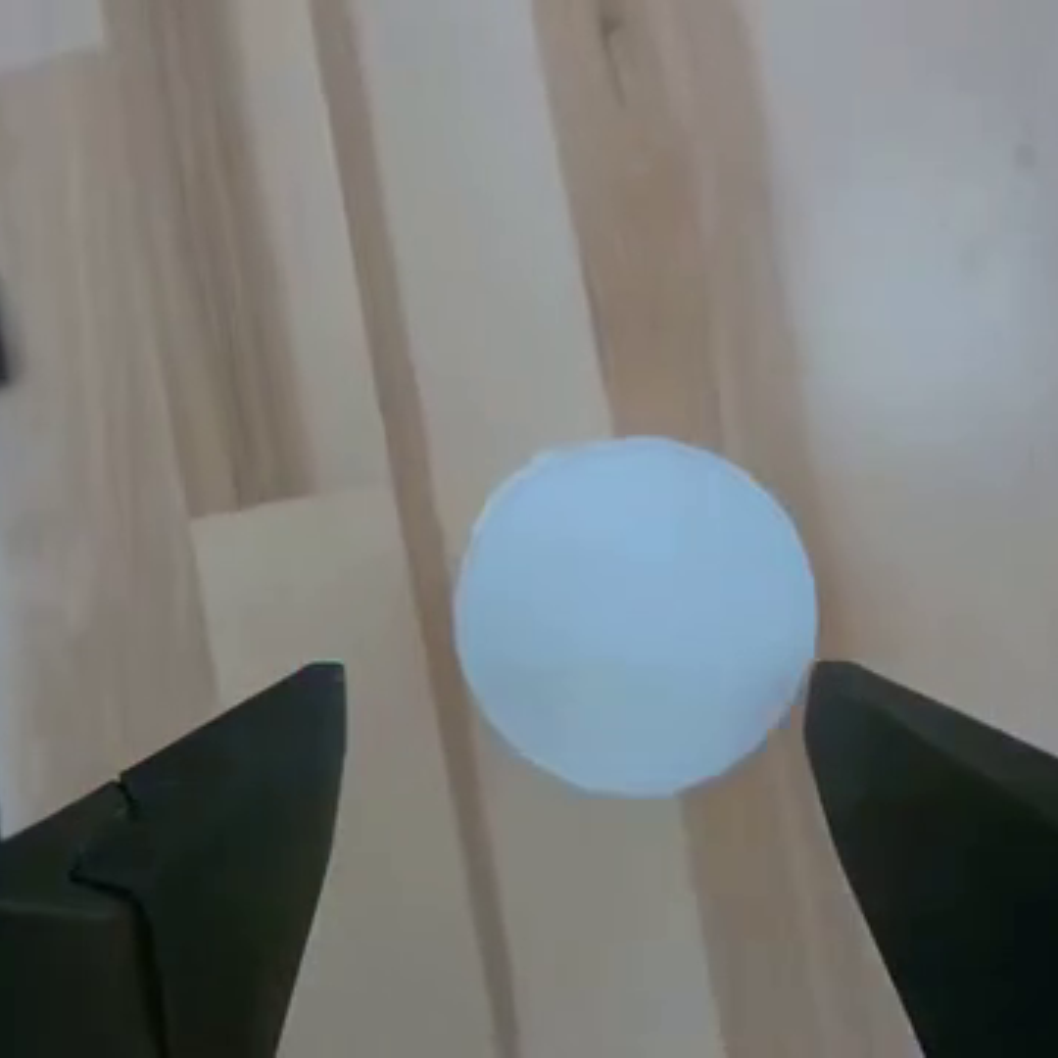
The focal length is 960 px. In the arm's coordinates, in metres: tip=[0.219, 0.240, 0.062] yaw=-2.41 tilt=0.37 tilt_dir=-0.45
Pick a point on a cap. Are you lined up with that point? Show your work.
Cap: pixel (636, 615)
Going straight down, the gripper lands at: (582, 678)
Error right in the picture ≈ 0.007 m
Error up in the picture ≈ 0.007 m
Picture right, in the arm's axes = (cos(yaw), sin(yaw)) = (cos(-2.41), sin(-2.41)) = (-0.744, -0.668)
Picture up, in the arm's axes = (-sin(yaw), cos(yaw)) = (0.668, -0.744)
Move = error right × picture right + error up × picture up = 0.007 × (-0.744, -0.668) + 0.007 × (0.668, -0.744) = (-0.001, -0.010) m
Goal = tip + move = (0.219, 0.240) + (-0.001, -0.010) = (0.218, 0.230) m
Length of the move = √((-0.001)² + (-0.010)²) = 0.010 m
Lined up (within 0.02 m)? 0.010 < 0.02, so yes
